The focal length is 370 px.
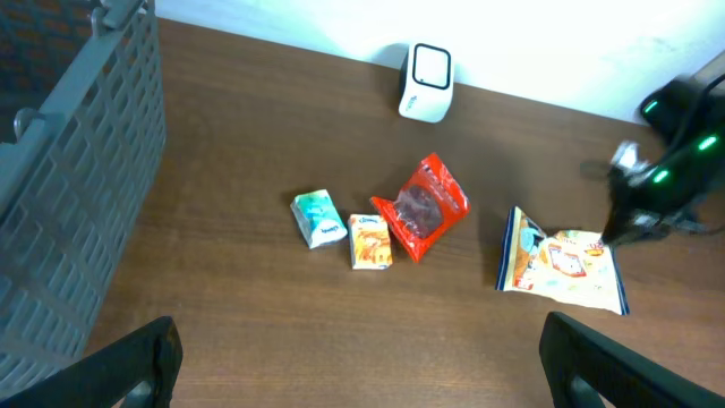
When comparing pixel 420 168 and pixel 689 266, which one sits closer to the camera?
pixel 420 168

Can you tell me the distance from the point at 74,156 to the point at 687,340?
0.845 meters

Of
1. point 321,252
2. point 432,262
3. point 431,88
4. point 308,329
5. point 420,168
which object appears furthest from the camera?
point 431,88

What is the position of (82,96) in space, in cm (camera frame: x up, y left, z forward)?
(6.6, 17.3, 22.3)

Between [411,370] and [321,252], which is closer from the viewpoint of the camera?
[411,370]

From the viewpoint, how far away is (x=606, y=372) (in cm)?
7.1

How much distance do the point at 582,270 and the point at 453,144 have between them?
11.78 inches

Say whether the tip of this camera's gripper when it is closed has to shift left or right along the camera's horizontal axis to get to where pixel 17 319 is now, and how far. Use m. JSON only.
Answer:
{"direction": "left", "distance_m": 0.222}

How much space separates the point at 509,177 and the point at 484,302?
258 mm

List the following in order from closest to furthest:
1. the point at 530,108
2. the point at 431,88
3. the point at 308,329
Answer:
the point at 308,329 → the point at 431,88 → the point at 530,108

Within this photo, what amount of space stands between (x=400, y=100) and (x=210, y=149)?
34.9 cm

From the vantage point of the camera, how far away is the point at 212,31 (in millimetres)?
669

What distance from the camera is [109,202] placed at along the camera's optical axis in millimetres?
339

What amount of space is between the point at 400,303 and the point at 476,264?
5.70 inches

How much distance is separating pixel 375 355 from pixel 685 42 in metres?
0.833

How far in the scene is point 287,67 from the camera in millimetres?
671

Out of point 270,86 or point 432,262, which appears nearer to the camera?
point 432,262

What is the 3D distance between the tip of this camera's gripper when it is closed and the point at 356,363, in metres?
0.384

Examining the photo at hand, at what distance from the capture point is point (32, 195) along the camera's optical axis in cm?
21.4

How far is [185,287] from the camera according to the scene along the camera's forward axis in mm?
436

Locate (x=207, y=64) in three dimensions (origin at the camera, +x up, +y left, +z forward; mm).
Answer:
(240, 267, 625)

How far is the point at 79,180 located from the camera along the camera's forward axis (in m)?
0.267

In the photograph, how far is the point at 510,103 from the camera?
0.796 m

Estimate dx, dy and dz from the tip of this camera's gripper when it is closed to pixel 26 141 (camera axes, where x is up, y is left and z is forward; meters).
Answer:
(0.067, 0.176, 0.096)

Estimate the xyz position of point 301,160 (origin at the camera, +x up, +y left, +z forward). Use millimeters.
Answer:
(69, 97, 575)

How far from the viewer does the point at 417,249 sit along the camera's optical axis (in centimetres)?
52.0

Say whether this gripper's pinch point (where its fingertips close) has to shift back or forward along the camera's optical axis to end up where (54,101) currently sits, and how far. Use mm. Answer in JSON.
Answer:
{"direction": "forward", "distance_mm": 117}
